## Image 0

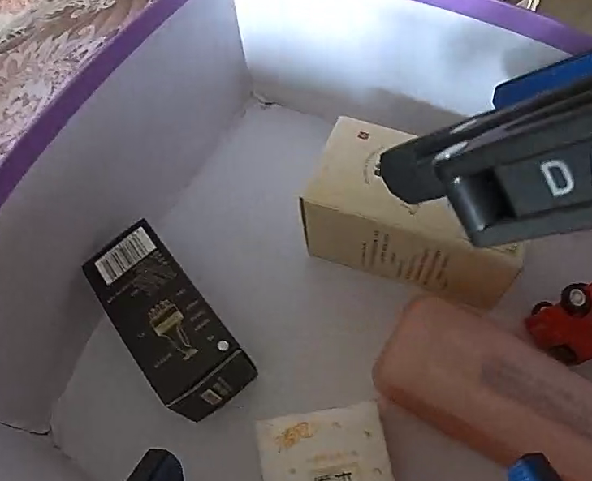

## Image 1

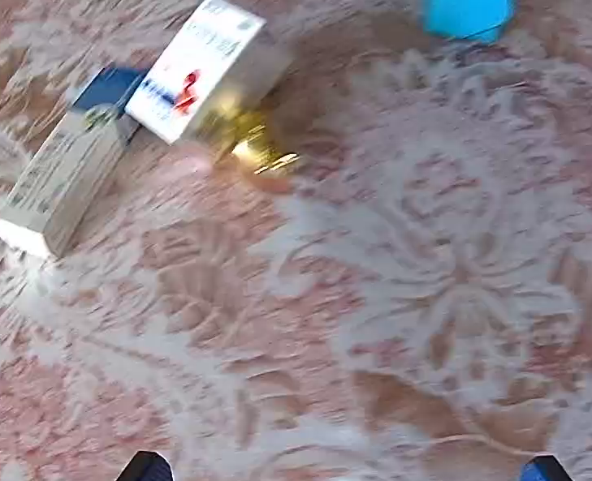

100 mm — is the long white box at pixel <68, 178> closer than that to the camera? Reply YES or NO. NO
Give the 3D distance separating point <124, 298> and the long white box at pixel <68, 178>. 65 mm
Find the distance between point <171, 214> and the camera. 235 mm
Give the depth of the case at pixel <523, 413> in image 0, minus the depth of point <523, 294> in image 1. -41 mm
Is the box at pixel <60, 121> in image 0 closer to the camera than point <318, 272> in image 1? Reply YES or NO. YES
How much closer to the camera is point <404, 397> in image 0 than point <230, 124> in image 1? 46 mm
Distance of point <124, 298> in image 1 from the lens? 212 mm
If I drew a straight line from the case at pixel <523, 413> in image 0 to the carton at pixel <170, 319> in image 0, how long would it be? 149 mm
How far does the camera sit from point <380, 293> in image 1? 213 mm
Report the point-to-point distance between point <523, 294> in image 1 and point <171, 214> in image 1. 170 mm
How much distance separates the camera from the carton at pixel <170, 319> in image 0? 200 mm
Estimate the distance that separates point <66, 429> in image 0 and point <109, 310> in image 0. 72 mm
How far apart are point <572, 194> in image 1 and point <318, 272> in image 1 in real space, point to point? 152 mm
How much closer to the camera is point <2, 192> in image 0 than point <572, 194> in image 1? 87 mm
